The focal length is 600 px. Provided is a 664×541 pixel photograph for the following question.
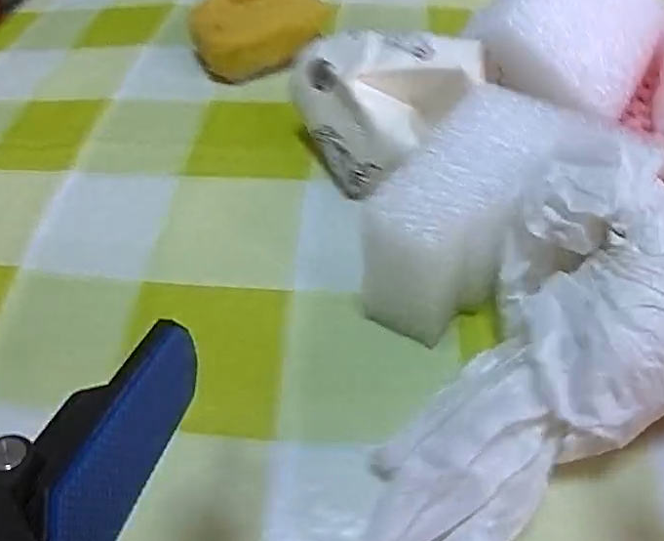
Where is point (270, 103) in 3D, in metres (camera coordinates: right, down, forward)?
(-0.031, -0.081, 0.287)

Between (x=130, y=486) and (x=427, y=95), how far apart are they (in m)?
0.176

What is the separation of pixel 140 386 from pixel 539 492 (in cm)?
9.7

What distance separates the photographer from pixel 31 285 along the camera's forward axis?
0.710ft

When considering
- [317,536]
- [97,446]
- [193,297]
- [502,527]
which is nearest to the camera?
[97,446]

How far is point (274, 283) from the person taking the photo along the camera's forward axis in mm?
215

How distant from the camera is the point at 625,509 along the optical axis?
5.98 inches

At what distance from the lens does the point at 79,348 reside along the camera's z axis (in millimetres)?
198

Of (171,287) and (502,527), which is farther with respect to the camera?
(171,287)

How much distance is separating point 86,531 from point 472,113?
6.47 inches

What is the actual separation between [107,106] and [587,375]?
0.261 metres

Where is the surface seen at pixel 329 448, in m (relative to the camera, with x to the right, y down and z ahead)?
(-0.002, 0.053, 0.174)

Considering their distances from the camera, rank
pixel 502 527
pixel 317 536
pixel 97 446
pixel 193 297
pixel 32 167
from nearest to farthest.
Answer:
pixel 97 446 < pixel 502 527 < pixel 317 536 < pixel 193 297 < pixel 32 167

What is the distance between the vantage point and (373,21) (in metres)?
0.342

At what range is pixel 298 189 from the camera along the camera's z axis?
0.806ft

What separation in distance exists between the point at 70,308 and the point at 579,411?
17.3cm

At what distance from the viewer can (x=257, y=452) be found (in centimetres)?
17.4

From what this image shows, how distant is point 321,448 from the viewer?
174mm

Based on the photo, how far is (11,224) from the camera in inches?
9.36

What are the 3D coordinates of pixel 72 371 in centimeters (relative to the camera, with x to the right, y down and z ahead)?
(-8.9, 3.7, 19.2)

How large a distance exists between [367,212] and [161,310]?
0.086 metres

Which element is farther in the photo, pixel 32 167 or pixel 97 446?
pixel 32 167

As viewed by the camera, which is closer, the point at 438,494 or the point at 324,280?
the point at 438,494
